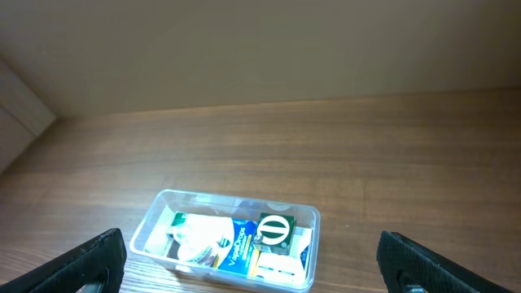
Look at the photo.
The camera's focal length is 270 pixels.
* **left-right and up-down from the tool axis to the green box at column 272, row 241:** right 2.2 centimetres, down 25.6 centimetres
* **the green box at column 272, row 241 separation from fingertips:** 36.6 centimetres
